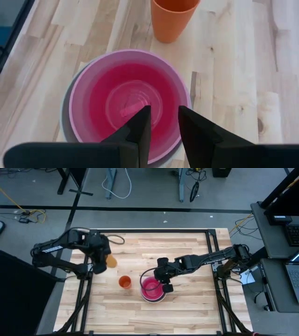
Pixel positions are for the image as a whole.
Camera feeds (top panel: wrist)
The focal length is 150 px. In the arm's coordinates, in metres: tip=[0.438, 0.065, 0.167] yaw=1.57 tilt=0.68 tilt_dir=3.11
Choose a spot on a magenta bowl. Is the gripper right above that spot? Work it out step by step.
Magenta bowl: pixel (126, 100)
Spot straight below the gripper: (155, 124)
Error right in the picture ≈ -0.047 m
Error up in the picture ≈ 0.040 m
Picture right, in the arm's axes = (cos(yaw), sin(yaw)) = (cos(1.57), sin(1.57)) = (0.001, 1.000)
Picture up, in the arm's axes = (-sin(yaw), cos(yaw)) = (-1.000, 0.001)
Move = error right × picture right + error up × picture up = -0.047 × (0.001, 1.000) + 0.040 × (-1.000, 0.001) = (-0.040, -0.047) m
Goal = tip + move = (0.438, 0.065) + (-0.040, -0.047) = (0.398, 0.018) m
Length of the move = √((-0.040)² + (-0.047)²) = 0.062 m
Lined up (within 0.02 m)? 0.062 ≥ 0.02, so no
